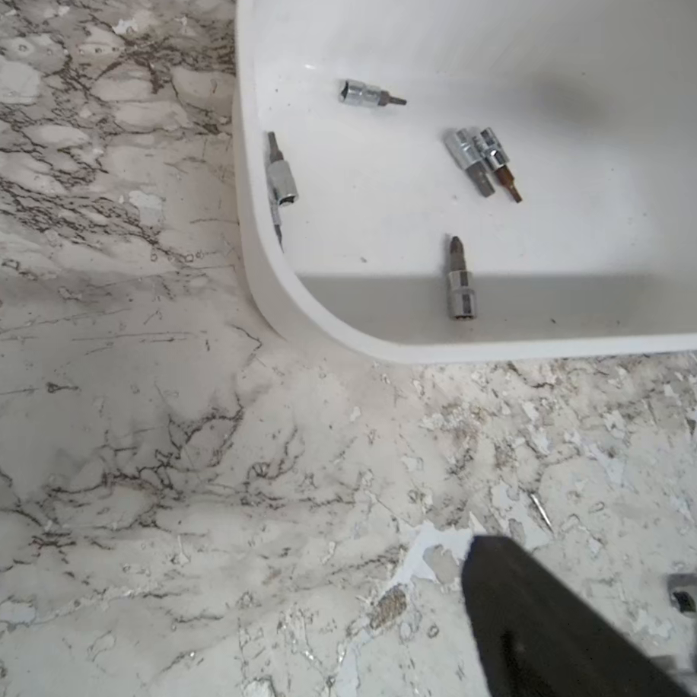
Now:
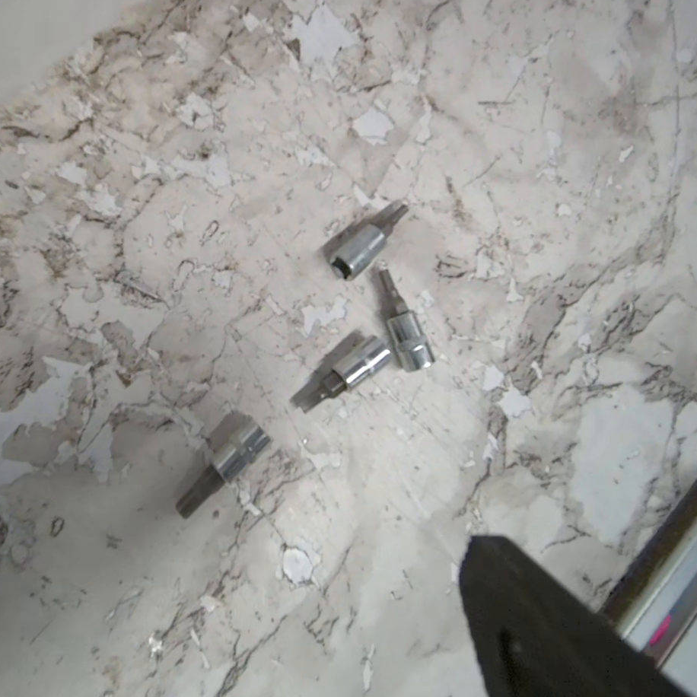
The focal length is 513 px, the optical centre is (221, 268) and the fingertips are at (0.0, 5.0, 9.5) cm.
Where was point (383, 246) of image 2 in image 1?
out of view
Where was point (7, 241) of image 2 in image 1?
[479, 424]
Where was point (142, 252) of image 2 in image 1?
[551, 489]
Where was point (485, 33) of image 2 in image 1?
out of view
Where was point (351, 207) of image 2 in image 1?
[696, 561]
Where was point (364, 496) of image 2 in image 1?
out of view
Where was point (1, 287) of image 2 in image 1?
[465, 449]
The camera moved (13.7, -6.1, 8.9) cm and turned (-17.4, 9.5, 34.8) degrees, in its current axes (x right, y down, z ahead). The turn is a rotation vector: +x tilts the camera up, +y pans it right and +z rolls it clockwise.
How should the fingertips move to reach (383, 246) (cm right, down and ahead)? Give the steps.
In image 1: out of view, so can't triangulate
Depth ~ 17.3 cm
Right of the camera = (x - centre x) * depth / focal length = (383 - 221) * 17.3 / 513 = 5.5 cm
Down from the camera = (y - centre y) * depth / focal length = (246 - 268) * 17.3 / 513 = -0.7 cm
Offset = (right, down, depth) - fingertips = (5.5, -0.7, 17.3) - (0.0, 5.0, 9.5) = (5.5, -5.7, 7.8) cm
If I closed now, would that point be between the fingertips? no
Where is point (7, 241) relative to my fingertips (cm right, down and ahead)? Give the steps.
In image 1: (479, 424)
Lens distortion: small
With the camera's turn undone = (479, 424) rotated by (17.4, -9.5, -34.8) degrees = (378, 131)
Disparity in x = 378 - 7 = 371 px
Pixels from centre = 378 - 221 = 157 px
Depth = (focal length * move right - pixels from centre * move ahead) / disparity = (513 * 13.7 - 157 * 8.9) / 371 = (7028.1 - 1397.3) / 371 = 5630.8 / 371 = 15.2 cm
Right of the camera = (x - centre x) * depth / focal length = (7 - 221) * 15.2 / 513 = -6.3 cm
Down from the camera = (y - centre y) * depth / focal length = (241 - 268) * 15.2 / 513 = -0.8 cm
Offset = (right, down, depth) - fingertips = (-6.3, -0.8, 15.2) - (0.0, 5.0, 9.5) = (-6.3, -5.8, 5.7) cm
If I closed now, would that point be between the fingertips? no
